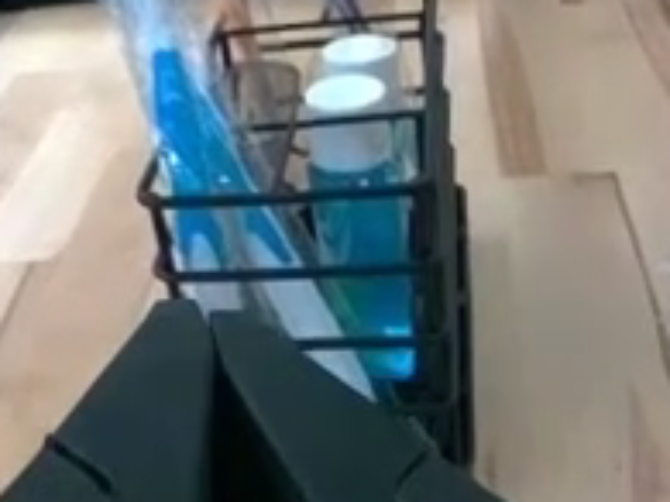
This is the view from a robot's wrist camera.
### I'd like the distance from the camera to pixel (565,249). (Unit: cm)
About 43.9 cm.

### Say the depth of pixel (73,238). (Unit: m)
Maybe 0.474 m.

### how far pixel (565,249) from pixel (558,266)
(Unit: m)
It comes to 0.012 m.

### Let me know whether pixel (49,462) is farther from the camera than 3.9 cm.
yes

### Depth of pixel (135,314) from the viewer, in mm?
The depth is 423 mm.

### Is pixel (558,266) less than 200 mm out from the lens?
no

